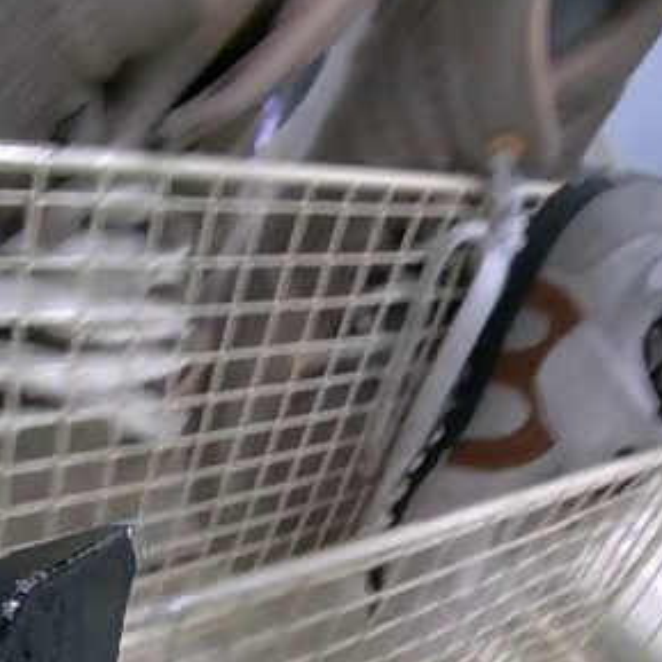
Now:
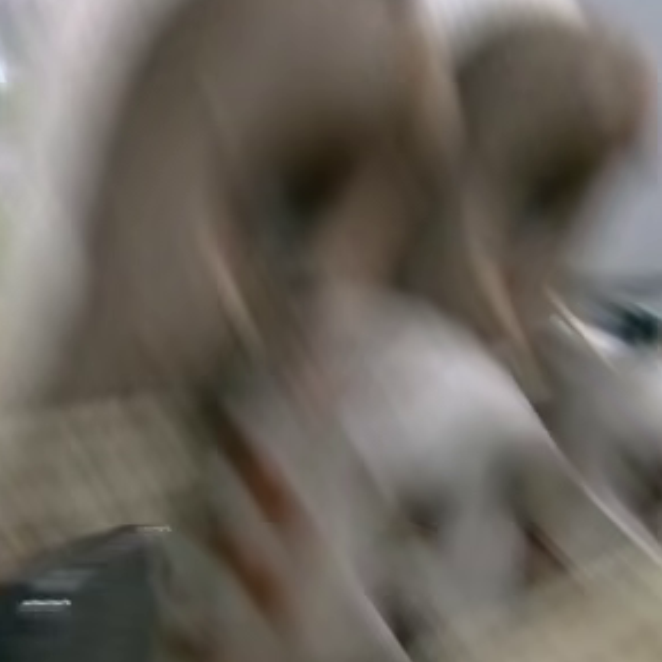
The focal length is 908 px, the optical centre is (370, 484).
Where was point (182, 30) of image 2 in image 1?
out of view
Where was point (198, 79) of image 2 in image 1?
out of view
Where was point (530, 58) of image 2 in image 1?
out of view
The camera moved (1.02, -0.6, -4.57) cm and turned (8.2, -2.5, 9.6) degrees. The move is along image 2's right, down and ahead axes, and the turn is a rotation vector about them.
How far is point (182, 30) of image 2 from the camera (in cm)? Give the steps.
Match in image 1: out of view, so can't triangulate
Depth ≈ 19.4 cm
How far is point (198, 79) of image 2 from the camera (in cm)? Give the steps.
Match in image 1: out of view, so can't triangulate
Depth ≈ 19.1 cm
